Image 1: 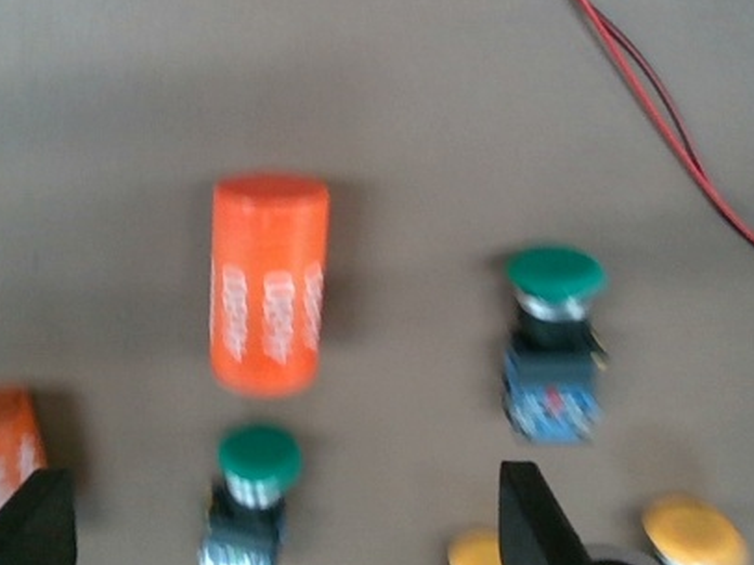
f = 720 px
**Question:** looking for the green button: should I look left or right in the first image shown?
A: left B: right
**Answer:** B: right

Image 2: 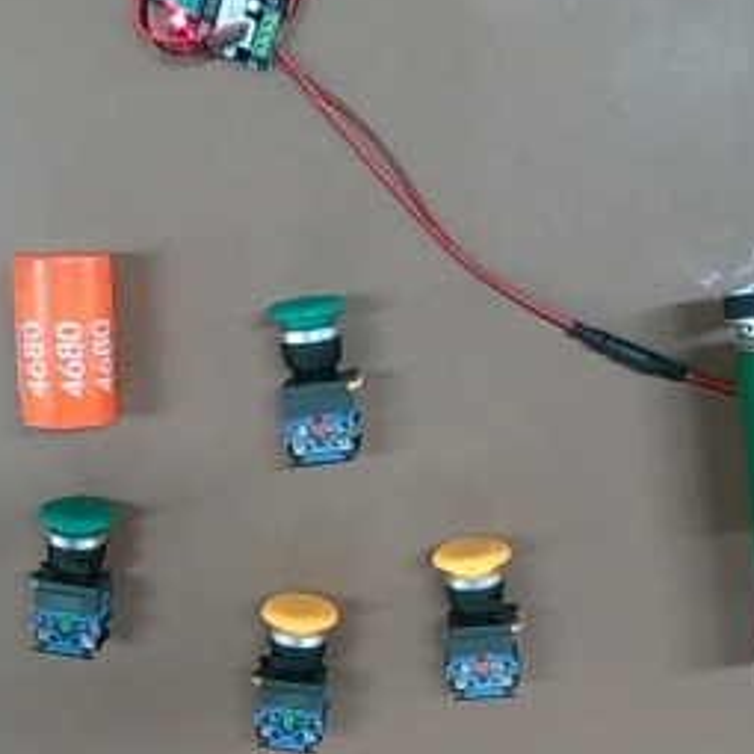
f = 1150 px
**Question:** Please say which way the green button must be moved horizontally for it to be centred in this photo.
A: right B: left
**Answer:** A: right

